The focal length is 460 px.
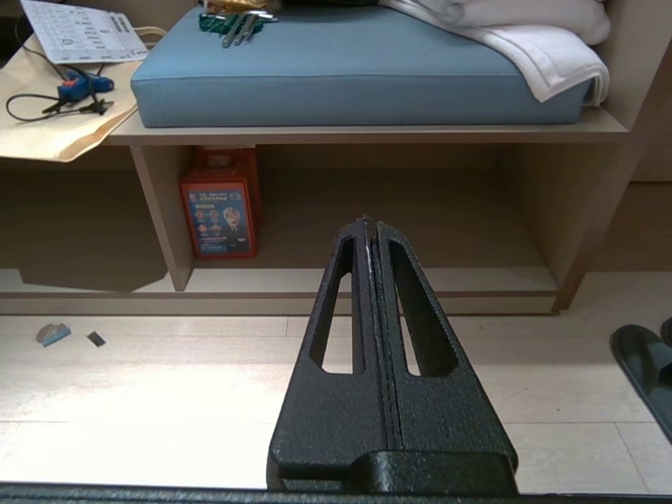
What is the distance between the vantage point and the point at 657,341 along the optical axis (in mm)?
873

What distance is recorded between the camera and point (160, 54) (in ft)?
2.40

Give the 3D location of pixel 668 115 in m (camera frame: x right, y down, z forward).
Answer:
(0.891, -0.365, 1.226)

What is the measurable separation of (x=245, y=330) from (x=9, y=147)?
52.2 cm

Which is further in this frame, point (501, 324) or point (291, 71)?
point (501, 324)

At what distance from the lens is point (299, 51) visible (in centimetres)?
73.4

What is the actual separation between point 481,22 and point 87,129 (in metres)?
0.65

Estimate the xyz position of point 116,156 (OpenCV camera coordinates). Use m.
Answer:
(-0.611, -0.267, 1.257)

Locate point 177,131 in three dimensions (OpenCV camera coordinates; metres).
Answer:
(-0.253, -0.193, 0.725)

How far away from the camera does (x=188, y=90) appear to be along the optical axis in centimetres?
69.5

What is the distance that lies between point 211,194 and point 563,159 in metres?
0.71

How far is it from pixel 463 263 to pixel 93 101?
78.2 centimetres

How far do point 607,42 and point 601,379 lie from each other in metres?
0.61

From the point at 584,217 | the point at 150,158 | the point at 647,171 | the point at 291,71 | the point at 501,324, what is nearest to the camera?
the point at 291,71

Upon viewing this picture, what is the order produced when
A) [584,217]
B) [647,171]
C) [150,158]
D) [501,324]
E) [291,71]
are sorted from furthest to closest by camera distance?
[647,171] → [501,324] → [584,217] → [150,158] → [291,71]

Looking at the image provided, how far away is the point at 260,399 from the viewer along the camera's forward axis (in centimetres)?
83.1

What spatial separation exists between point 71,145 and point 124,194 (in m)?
0.53

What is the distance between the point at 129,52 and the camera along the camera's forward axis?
0.98m

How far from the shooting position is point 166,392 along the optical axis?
33.12 inches

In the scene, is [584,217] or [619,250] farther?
[619,250]

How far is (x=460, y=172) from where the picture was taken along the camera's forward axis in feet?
4.18

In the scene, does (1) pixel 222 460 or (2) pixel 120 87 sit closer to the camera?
(1) pixel 222 460

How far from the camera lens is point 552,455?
75.5 centimetres
